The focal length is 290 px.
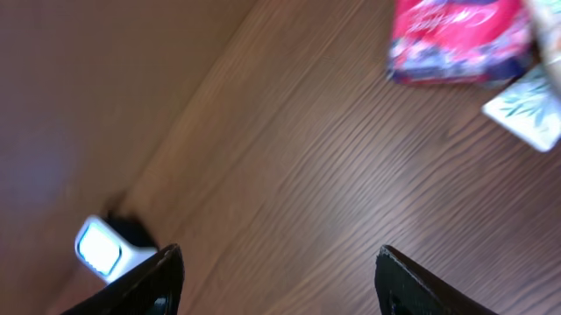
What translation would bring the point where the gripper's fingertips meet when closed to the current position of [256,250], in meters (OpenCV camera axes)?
(-0.034, 0.115, 0.356)

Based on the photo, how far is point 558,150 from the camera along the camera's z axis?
292mm

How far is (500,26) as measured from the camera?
0.27m

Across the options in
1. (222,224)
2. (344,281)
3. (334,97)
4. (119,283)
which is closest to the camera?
(119,283)

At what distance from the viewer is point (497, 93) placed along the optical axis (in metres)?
0.32

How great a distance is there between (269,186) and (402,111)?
22.1cm

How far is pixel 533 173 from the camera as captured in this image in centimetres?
30.0

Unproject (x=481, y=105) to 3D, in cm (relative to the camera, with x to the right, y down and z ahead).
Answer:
(23.6, -5.9, 32.7)

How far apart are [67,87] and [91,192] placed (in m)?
0.24

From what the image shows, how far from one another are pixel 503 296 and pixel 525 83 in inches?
8.89

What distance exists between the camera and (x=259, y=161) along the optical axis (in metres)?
0.46

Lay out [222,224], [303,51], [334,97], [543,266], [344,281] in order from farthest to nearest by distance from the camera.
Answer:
[222,224] → [303,51] → [334,97] → [344,281] → [543,266]

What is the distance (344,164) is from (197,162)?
0.27 meters

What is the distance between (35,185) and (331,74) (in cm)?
51.0

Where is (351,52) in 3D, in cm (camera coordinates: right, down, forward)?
(10.6, -15.0, 40.8)

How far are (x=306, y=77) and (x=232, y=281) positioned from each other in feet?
1.15

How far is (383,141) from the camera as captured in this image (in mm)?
376

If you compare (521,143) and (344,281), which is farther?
(344,281)

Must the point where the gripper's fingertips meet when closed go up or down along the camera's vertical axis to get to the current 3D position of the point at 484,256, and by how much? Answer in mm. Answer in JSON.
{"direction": "down", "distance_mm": 77}

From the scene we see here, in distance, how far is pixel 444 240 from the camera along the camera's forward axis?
0.33m

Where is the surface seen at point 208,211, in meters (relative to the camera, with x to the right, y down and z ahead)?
(-0.123, 0.097, 0.503)

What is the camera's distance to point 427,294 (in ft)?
0.21

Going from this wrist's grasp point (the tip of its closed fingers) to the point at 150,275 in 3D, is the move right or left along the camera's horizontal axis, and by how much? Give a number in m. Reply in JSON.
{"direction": "left", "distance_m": 0.033}

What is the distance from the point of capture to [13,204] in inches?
18.19

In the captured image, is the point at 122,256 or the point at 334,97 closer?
the point at 334,97

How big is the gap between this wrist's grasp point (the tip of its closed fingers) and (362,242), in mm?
313

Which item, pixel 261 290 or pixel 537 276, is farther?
pixel 261 290
